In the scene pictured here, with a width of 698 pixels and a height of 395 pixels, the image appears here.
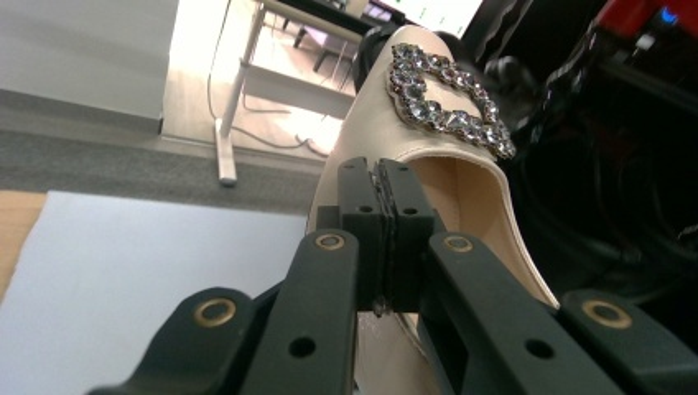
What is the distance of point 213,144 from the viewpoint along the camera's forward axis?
1672 mm

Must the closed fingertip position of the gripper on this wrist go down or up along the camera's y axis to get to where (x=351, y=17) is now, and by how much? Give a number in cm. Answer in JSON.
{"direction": "up", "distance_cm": 48.7}

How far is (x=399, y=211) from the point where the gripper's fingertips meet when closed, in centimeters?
2.5

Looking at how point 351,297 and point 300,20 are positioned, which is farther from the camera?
point 300,20

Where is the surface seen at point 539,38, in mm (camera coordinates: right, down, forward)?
(772, -647, 1441)

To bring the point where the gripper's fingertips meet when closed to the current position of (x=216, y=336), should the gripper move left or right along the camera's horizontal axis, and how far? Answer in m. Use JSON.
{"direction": "left", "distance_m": 0.030}

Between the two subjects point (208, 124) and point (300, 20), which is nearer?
point (300, 20)

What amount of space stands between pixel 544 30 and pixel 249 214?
1523 millimetres

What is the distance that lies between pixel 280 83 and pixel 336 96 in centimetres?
30.4

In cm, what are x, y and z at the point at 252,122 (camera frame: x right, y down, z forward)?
(-54.1, -42.2, 200.7)

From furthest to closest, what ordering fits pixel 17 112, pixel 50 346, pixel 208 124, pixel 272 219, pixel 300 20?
pixel 208 124, pixel 17 112, pixel 300 20, pixel 272 219, pixel 50 346

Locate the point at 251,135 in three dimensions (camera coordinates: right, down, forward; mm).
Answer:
(-515, -326, 1878)

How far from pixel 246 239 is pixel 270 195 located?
3.947 ft

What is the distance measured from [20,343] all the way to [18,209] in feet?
0.481

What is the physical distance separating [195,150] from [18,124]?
1.904ft

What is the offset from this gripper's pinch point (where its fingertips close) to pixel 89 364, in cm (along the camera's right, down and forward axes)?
(-17.6, 10.5, 11.5)

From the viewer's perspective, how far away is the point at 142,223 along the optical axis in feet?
1.091

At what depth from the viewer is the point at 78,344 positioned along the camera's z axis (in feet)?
0.762

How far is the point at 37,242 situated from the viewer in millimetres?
277

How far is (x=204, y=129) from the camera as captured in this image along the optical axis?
5.667 feet

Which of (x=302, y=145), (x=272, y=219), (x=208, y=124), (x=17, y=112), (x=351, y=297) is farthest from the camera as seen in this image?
(x=302, y=145)

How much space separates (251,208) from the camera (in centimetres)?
142.4

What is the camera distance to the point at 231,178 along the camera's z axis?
146.9cm

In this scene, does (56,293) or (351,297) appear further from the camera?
(56,293)

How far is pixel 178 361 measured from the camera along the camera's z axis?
0.050 metres

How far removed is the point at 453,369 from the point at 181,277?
28.7 cm

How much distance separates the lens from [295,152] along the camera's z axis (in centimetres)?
195.1
